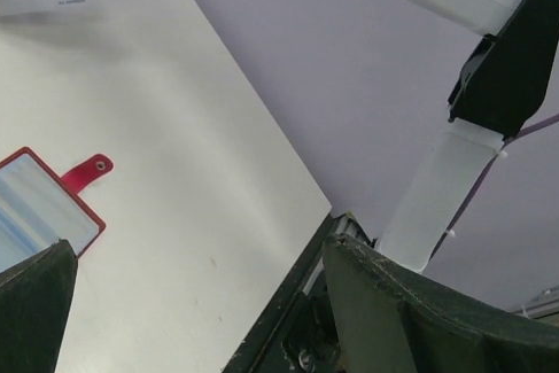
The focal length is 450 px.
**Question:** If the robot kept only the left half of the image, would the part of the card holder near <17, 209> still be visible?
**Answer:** yes

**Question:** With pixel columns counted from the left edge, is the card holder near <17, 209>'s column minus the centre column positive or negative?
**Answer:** negative

